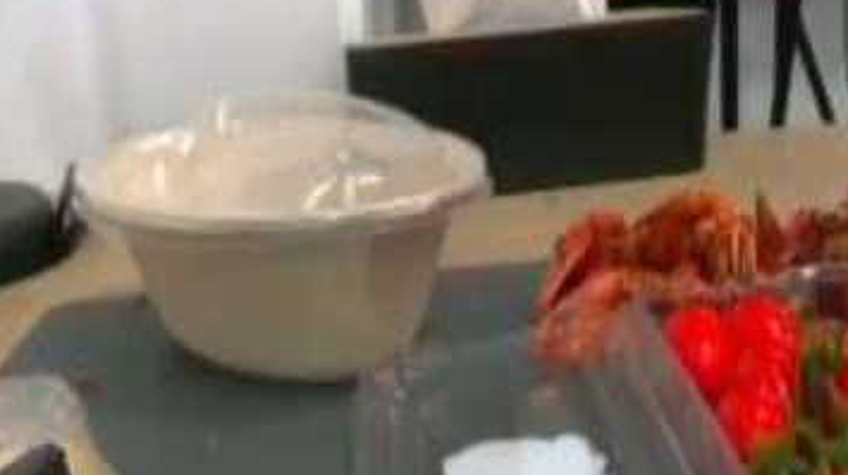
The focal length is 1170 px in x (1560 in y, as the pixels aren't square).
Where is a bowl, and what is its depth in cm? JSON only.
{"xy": [280, 225], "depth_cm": 44.6}
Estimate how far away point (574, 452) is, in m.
0.402
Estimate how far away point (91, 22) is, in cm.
82.4
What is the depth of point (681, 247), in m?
0.525
